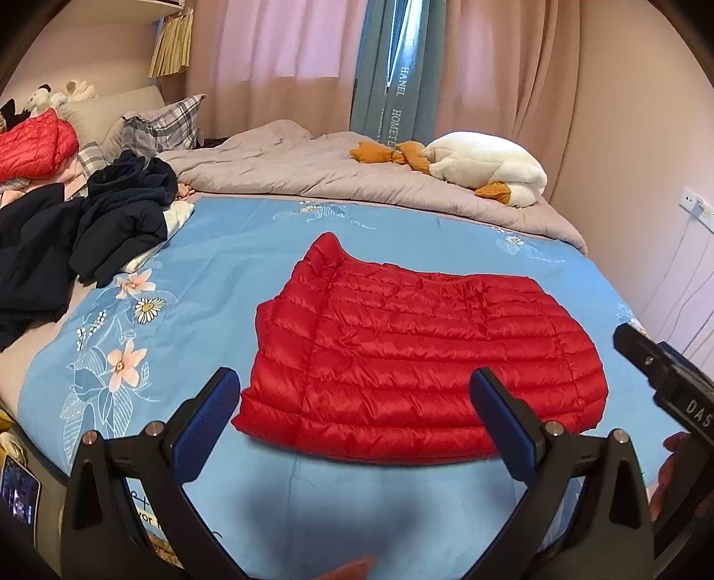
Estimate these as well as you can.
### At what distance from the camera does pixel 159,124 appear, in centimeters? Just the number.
74.9

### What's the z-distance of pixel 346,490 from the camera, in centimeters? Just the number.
20.8

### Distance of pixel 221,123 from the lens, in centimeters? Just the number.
121.2

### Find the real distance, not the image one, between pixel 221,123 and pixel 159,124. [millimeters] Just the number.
538

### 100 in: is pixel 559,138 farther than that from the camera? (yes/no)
No

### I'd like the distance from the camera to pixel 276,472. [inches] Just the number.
8.4

